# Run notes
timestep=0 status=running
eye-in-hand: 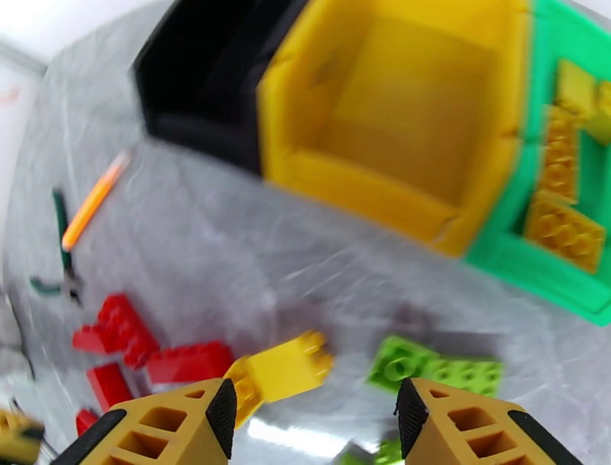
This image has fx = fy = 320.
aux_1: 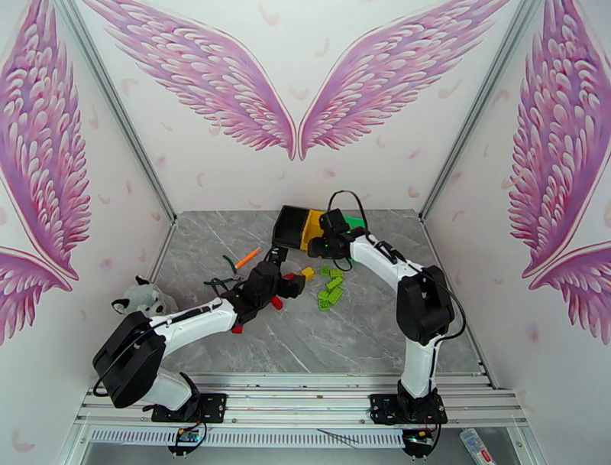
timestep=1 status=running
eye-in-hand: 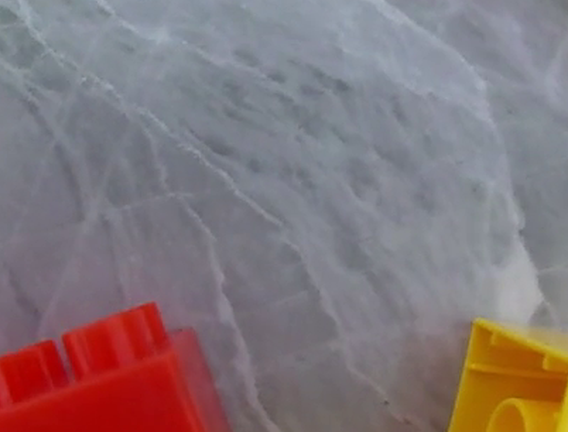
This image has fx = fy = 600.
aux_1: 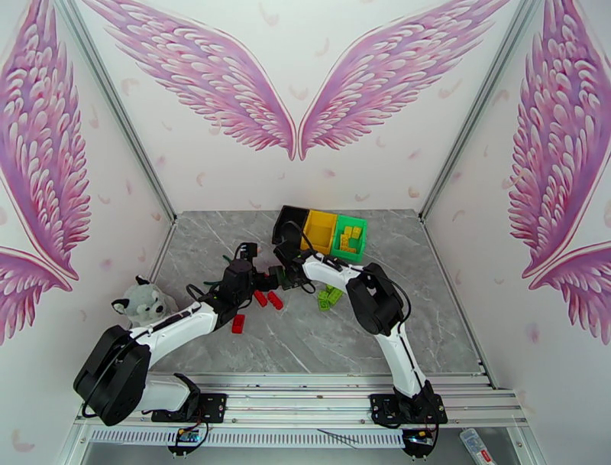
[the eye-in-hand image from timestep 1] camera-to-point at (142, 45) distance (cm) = 8.8
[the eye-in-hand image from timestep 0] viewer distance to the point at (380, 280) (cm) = 20.0
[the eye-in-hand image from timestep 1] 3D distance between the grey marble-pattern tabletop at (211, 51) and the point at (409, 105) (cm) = 3.2
